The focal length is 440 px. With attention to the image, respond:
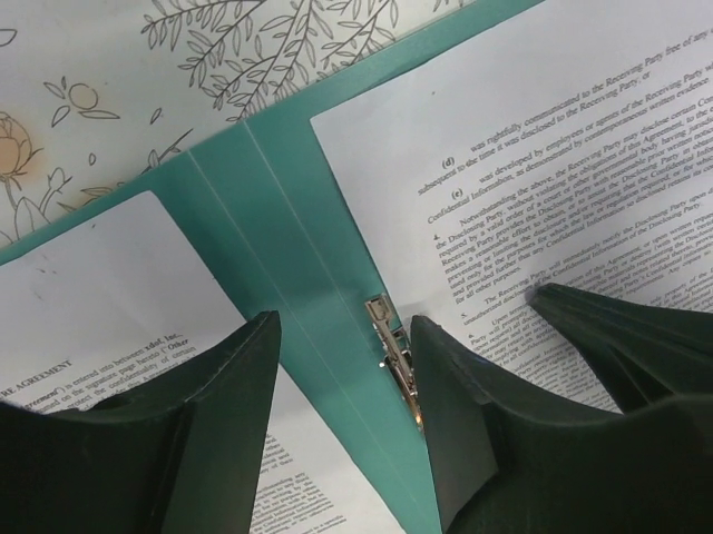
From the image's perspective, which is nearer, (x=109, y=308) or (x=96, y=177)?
(x=96, y=177)

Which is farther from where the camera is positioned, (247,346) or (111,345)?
(111,345)

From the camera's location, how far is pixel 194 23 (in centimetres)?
12.7

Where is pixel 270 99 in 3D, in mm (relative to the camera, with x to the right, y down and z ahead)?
(-25, -55, 141)

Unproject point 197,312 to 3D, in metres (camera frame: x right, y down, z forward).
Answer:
(-0.058, 0.016, 0.169)

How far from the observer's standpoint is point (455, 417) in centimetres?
8.8

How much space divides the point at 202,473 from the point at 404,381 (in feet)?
0.46

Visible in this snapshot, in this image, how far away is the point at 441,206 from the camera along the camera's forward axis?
0.17 m

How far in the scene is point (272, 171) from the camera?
15.1 cm

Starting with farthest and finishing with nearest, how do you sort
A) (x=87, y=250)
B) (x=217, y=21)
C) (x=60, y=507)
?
(x=87, y=250) → (x=217, y=21) → (x=60, y=507)

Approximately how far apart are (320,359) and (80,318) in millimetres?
95

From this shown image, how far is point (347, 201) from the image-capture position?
0.16 metres

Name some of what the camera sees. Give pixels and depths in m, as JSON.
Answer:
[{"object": "thin flat teal-green folder", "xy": [267, 201], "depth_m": 0.155}]

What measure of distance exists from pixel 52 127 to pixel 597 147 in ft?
0.63

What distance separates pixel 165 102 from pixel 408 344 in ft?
0.43

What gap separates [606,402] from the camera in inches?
9.60

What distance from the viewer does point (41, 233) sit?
0.14 m

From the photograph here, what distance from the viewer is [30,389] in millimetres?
170
